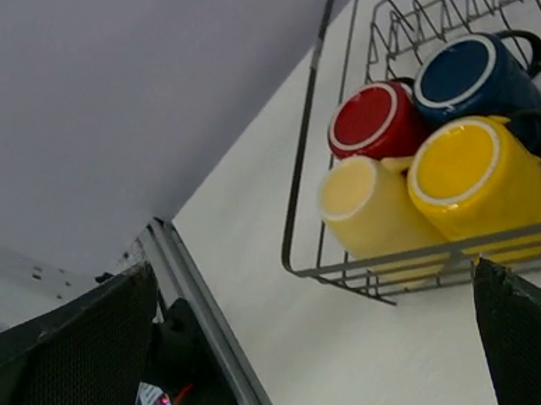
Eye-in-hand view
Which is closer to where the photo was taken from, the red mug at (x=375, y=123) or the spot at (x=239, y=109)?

The red mug at (x=375, y=123).

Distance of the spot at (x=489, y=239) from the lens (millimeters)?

Approx. 328 mm.

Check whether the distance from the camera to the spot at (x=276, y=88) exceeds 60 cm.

Yes.

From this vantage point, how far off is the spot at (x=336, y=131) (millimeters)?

Approx. 481 mm.

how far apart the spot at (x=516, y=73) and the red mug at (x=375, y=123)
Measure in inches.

Approx. 4.6 in.

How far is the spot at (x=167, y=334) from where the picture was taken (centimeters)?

Approx. 60.7 cm.

